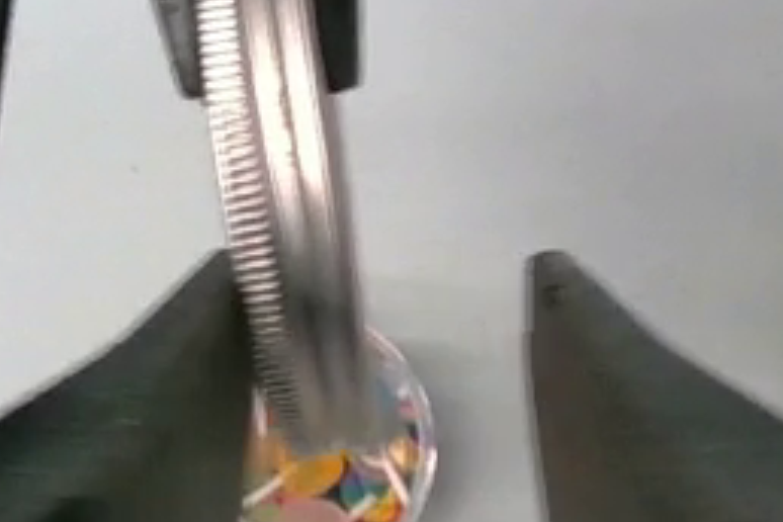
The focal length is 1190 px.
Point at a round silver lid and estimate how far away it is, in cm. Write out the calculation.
Location: (271, 110)
Edges: (216, 170), (341, 150)
Size in pixels = sqrt((341 - 216)^2 + (170 - 150)^2) = 127 px
Real size: about 1.4 cm
Depth = focal length * real size / size in pixels = 1190 * 1.4 / 127 = 13.1 cm
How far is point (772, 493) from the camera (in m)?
0.07
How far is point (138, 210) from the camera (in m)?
0.44
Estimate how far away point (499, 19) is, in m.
0.45
